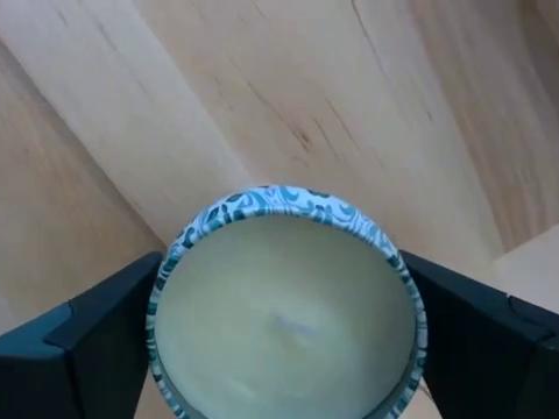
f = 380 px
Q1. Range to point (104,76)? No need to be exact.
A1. 10cm

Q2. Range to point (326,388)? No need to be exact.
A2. 9cm

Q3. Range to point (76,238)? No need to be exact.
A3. 11cm

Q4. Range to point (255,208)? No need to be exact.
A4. 8cm

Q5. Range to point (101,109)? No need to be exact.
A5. 10cm

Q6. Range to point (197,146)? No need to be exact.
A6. 11cm

